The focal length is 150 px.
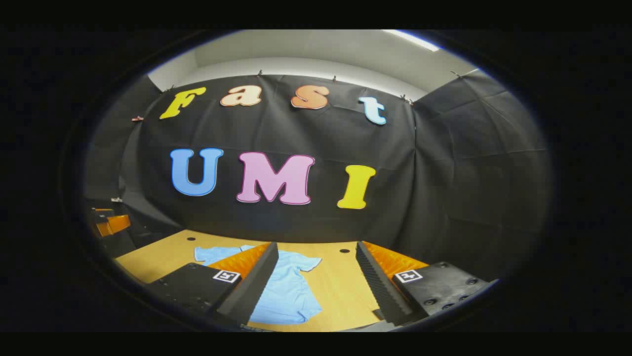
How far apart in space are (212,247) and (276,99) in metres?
0.955

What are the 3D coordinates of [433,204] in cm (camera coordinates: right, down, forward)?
(64.5, 9.4, 61.7)

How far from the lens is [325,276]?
513 mm

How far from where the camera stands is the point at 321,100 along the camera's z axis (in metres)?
0.643

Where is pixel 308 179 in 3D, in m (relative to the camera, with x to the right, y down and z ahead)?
(-0.037, -0.056, 0.738)

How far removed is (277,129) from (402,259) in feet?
2.357

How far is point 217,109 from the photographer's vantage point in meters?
0.546

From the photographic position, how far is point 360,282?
0.457m

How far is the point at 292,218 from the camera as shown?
30.61 inches

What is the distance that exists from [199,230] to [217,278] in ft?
3.111

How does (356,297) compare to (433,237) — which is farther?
(433,237)

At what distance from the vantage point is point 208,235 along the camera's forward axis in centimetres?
71.0

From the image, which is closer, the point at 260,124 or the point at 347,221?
the point at 260,124

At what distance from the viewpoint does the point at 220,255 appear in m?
0.535

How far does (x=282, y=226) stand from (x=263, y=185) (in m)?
0.277

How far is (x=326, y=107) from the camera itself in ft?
2.147

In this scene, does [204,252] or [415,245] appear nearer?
[204,252]

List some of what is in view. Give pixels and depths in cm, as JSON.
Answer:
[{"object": "bench", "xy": [340, 291], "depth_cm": 39.4}, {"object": "shirt", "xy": [286, 291], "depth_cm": 37.9}]
